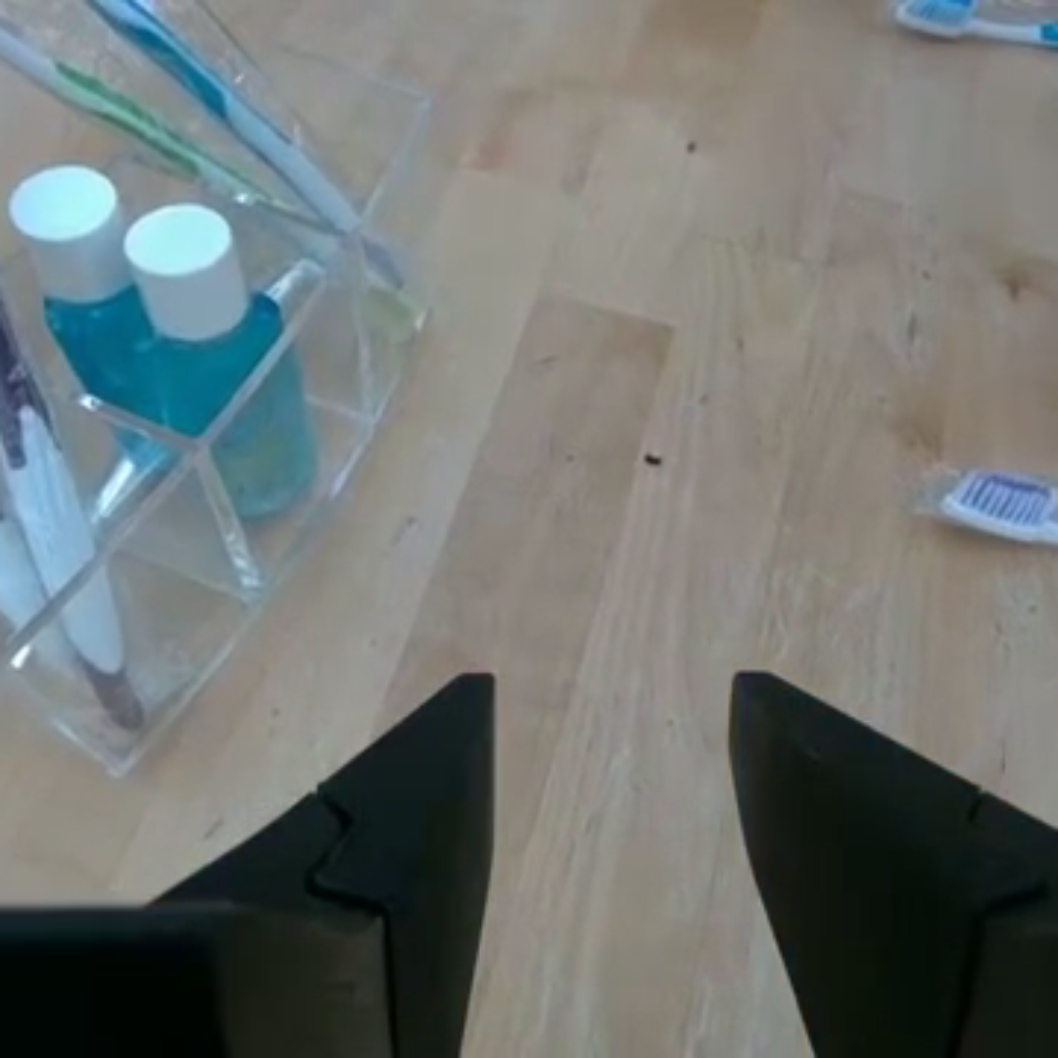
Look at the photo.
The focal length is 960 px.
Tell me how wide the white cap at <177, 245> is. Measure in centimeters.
The white cap at <177, 245>: about 2.1 centimeters.
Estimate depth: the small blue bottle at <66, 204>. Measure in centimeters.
The camera is 20.2 centimeters from the small blue bottle at <66, 204>.
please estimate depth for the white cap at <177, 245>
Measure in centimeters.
That's 19.8 centimeters.
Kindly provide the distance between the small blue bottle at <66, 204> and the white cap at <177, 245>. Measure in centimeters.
Just about 2.7 centimeters.
